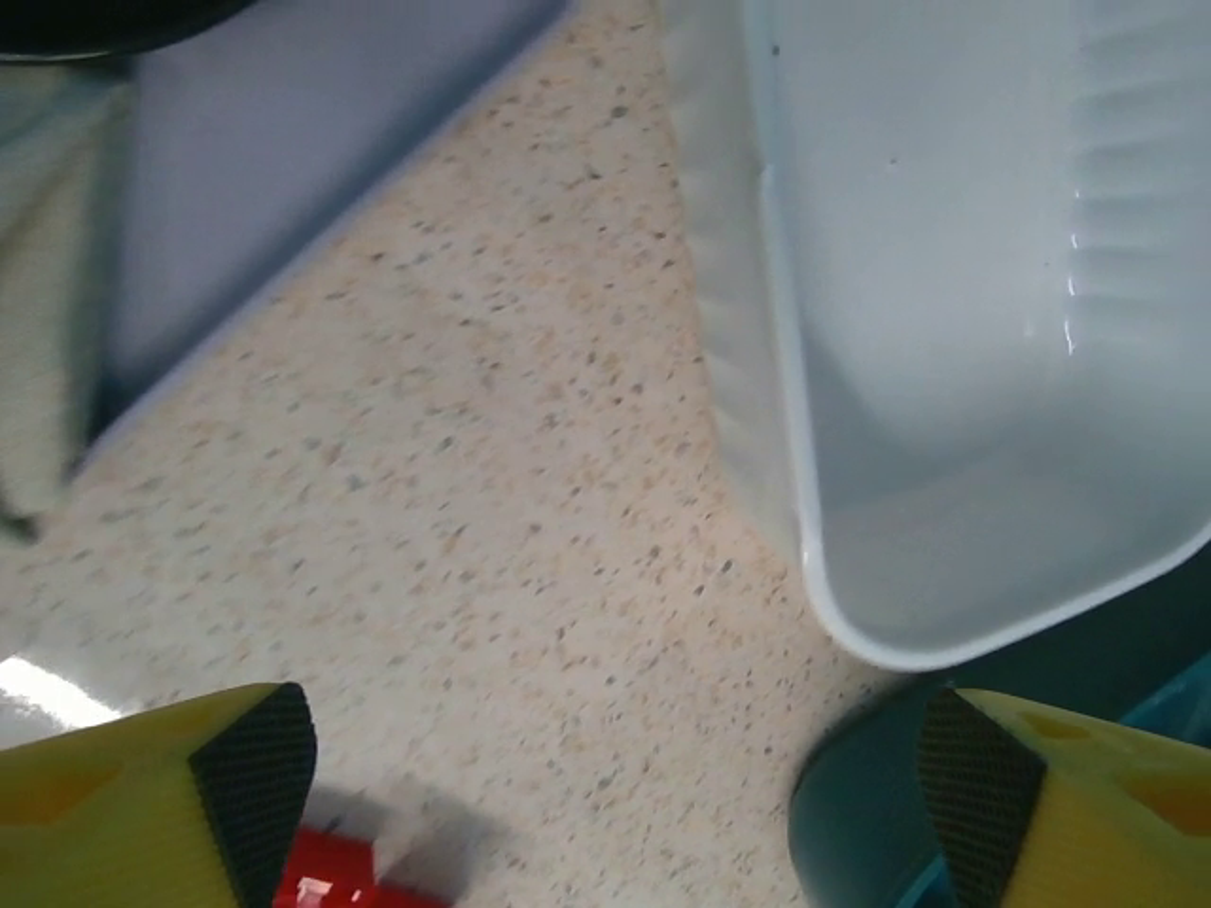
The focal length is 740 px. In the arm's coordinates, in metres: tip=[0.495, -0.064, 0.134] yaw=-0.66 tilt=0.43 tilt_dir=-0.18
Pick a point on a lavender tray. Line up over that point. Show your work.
Lavender tray: pixel (284, 171)
Spot straight below the gripper: (453, 469)
Offset right in the image ≈ -0.034 m
Offset up in the image ≈ 0.075 m
Image right, in the arm's axes = (cos(yaw), sin(yaw)) = (cos(-0.66), sin(-0.66)) = (0.790, -0.613)
Image up, in the arm's axes = (-sin(yaw), cos(yaw)) = (0.613, 0.790)
Move = offset right × image right + offset up × image up = -0.034 × (0.790, -0.613) + 0.075 × (0.613, 0.790) = (0.019, 0.080) m
Goal = tip + move = (0.495, -0.064) + (0.019, 0.080) = (0.514, 0.016) m
Length of the move = √(0.019² + 0.080²) = 0.082 m
Lined up already (within 0.02 m)? 0.082 ≥ 0.02, so no
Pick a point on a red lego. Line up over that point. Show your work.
Red lego: pixel (351, 874)
Spot straight below the gripper: (453, 469)
Offset right in the image ≈ -0.038 m
Offset up in the image ≈ -0.112 m
Image right, in the arm's axes = (cos(yaw), sin(yaw)) = (cos(-0.66), sin(-0.66)) = (0.790, -0.613)
Image up, in the arm's axes = (-sin(yaw), cos(yaw)) = (0.613, 0.790)
Move = offset right × image right + offset up × image up = -0.038 × (0.790, -0.613) + (-0.112) × (0.613, 0.790) = (-0.099, -0.065) m
Goal = tip + move = (0.495, -0.064) + (-0.099, -0.065) = (0.396, -0.129) m
Length of the move = √((-0.099)² + (-0.065)²) = 0.118 m
Lined up already (within 0.02 m)? 0.118 ≥ 0.02, so no
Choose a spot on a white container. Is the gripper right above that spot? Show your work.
White container: pixel (984, 379)
Spot straight below the gripper: (453, 469)
Offset right in the image ≈ 0.179 m
Offset up in the image ≈ 0.015 m
Image right, in the arm's axes = (cos(yaw), sin(yaw)) = (cos(-0.66), sin(-0.66)) = (0.790, -0.613)
Image up, in the arm's axes = (-sin(yaw), cos(yaw)) = (0.613, 0.790)
Move = offset right × image right + offset up × image up = 0.179 × (0.790, -0.613) + 0.015 × (0.613, 0.790) = (0.151, -0.098) m
Goal = tip + move = (0.495, -0.064) + (0.151, -0.098) = (0.646, -0.162) m
Length of the move = √(0.151² + (-0.098)²) = 0.180 m
Lined up (within 0.02 m)? 0.180 ≥ 0.02, so no
